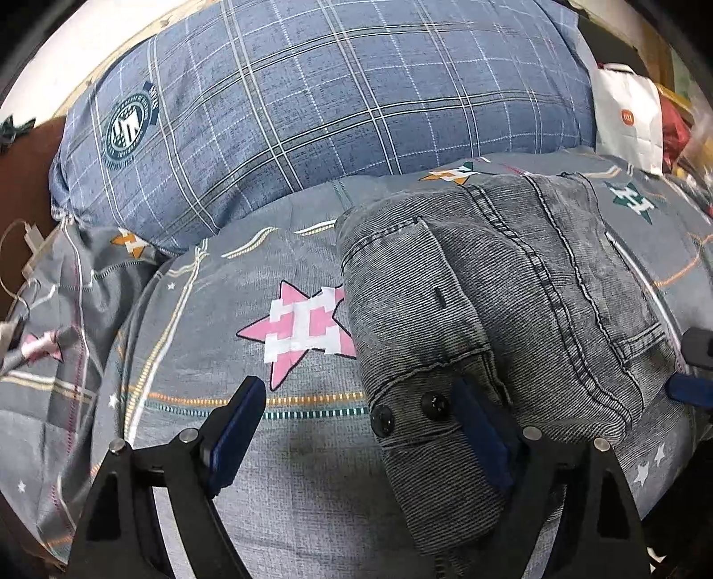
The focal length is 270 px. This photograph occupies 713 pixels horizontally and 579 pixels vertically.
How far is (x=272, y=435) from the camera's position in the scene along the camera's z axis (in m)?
0.149

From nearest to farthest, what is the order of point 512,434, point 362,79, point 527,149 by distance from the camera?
point 512,434 → point 362,79 → point 527,149

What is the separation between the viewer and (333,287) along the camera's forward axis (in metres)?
0.218

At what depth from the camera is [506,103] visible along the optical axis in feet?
1.091

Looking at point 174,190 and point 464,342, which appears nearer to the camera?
point 464,342

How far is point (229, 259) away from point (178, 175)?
20.9 cm

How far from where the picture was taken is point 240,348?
200 millimetres

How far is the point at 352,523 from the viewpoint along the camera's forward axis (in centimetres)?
10.8

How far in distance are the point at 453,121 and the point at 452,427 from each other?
0.451m

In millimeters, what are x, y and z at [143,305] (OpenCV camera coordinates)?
(-283, 1, 284)

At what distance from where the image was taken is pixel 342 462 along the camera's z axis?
0.131 m

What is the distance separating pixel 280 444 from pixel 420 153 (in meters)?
0.438

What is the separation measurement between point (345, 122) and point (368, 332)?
0.356 meters

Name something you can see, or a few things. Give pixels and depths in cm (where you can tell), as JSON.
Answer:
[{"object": "pants", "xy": [498, 321]}, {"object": "bedspread", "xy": [297, 475], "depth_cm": 13.0}, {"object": "plaid pillow", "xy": [311, 98], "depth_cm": 31.8}]

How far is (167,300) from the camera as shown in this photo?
287 millimetres

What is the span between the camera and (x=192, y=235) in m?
0.400

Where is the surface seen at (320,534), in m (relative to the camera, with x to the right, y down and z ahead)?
(-0.019, 0.121, 0.105)

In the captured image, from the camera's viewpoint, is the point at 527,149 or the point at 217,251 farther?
the point at 527,149
